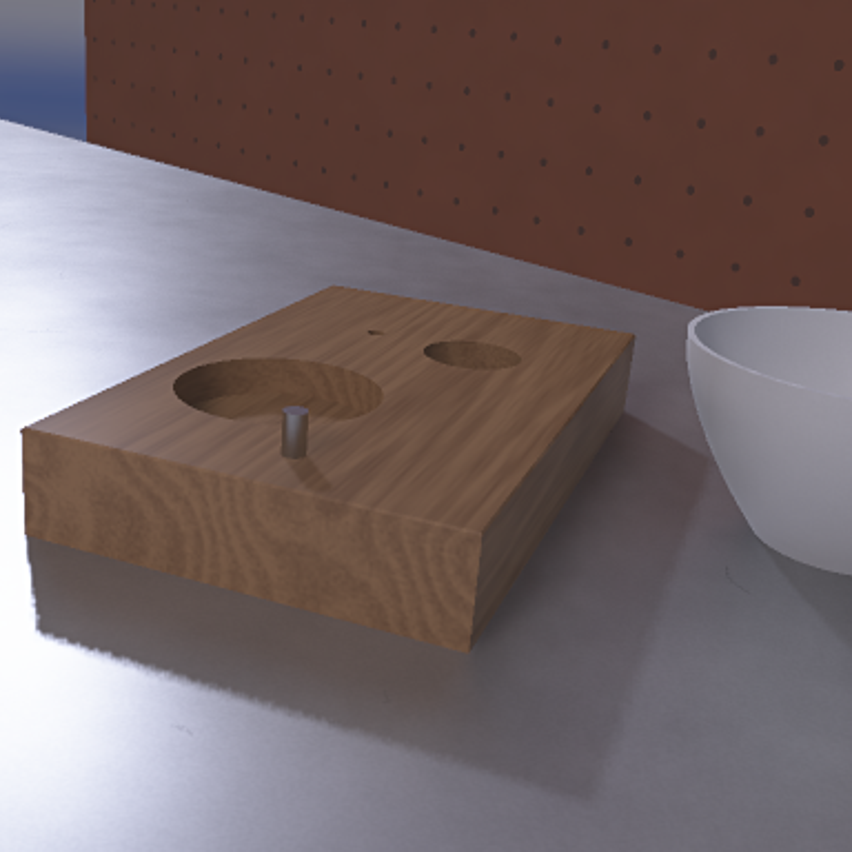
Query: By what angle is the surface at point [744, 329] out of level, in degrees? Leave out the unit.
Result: 79
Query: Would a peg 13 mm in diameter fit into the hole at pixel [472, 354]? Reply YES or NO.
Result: YES
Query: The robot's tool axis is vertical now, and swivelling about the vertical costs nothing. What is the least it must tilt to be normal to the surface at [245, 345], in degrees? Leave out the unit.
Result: 0
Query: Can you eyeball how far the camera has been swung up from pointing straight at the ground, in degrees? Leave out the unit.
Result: 70
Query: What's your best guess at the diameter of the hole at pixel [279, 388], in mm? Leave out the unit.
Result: 50
